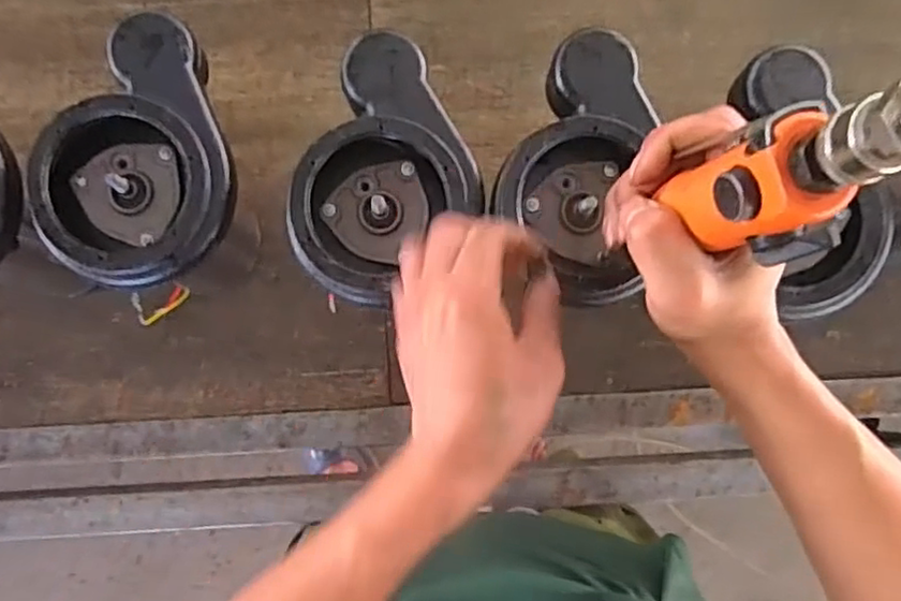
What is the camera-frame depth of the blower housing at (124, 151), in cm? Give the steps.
Edges: (132, 15), (130, 293)
Actual size parallel to the image plane ~ 17.8 cm
Apparent size = sqrt((132 - 130)**2 + (293 - 15)**2) = 278 px
Focal length ~ 680 px
Distance from the camera = focal length * actual size / apparent size = 680 * 17.8 / 278 = 43.5 cm
